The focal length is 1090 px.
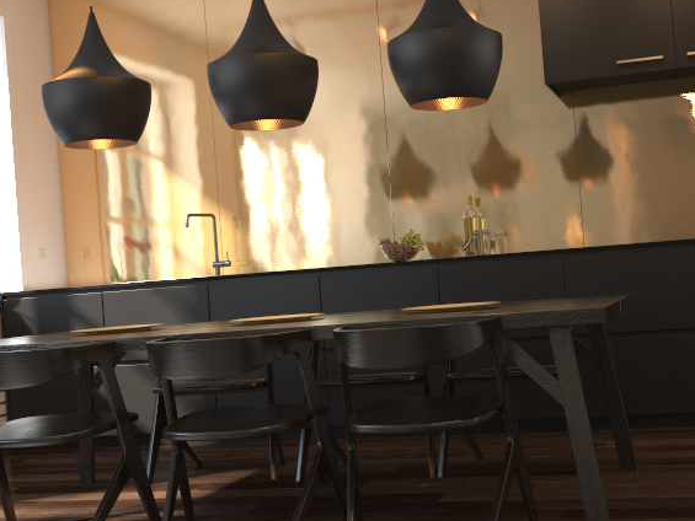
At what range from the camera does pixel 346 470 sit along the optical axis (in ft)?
15.4

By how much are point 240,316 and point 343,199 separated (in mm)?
1005

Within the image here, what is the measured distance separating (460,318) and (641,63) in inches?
102

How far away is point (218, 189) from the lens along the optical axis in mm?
6559

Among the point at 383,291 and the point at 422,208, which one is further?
the point at 422,208

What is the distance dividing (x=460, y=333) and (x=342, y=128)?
3.44 meters

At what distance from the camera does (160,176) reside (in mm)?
6684

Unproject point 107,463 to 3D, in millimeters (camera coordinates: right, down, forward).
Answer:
(-1174, 1001, 5437)

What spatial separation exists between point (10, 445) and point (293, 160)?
10.6 ft

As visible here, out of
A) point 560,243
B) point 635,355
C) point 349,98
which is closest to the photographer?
point 635,355

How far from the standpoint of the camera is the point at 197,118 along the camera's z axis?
660 centimetres

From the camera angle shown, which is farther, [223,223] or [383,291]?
[223,223]

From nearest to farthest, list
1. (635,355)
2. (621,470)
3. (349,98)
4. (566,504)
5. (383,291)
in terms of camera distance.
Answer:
(566,504)
(621,470)
(635,355)
(383,291)
(349,98)

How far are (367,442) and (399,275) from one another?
2.78ft

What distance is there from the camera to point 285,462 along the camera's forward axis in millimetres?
5012

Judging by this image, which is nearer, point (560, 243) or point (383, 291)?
point (383, 291)

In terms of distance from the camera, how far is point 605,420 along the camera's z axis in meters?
5.17

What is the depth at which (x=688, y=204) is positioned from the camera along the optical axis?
5.68 metres

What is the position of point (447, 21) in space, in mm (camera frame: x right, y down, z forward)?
(342, -819, 3713)

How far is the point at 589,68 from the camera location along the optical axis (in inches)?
212

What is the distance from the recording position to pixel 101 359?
3.58 metres

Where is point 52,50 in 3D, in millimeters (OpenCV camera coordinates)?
(-1831, -1305, 6921)

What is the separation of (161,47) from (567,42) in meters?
2.57
